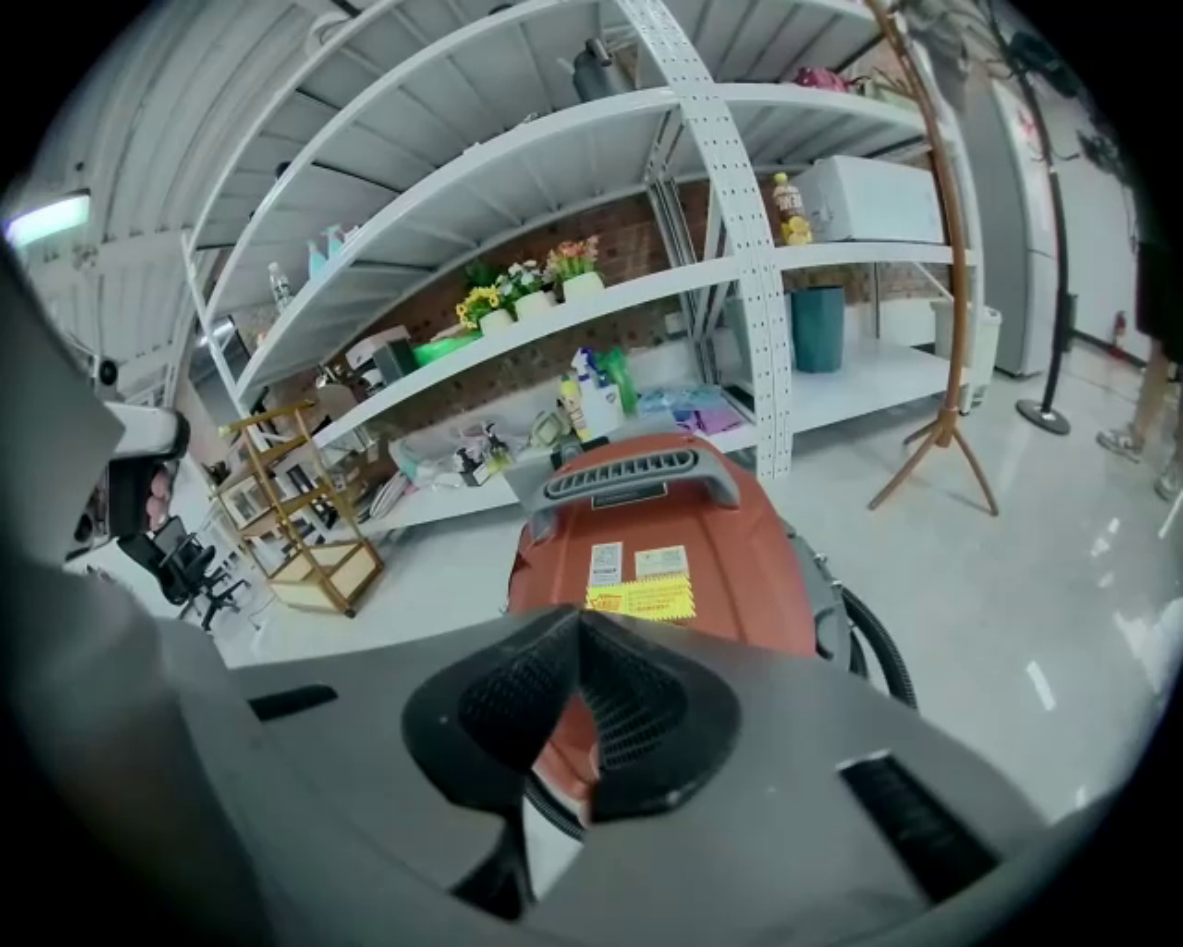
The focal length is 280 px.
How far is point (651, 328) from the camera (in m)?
1.155
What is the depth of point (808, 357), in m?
0.794
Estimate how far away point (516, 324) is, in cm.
60.1
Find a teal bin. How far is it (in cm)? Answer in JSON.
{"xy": [819, 311], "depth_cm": 67.1}
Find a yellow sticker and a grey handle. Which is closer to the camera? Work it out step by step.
Yellow sticker: at (658, 600), depth ~ 14.8 cm
Grey handle: at (621, 478), depth ~ 17.5 cm
Compare the depths: 14.8 < 17.5
Answer: yellow sticker
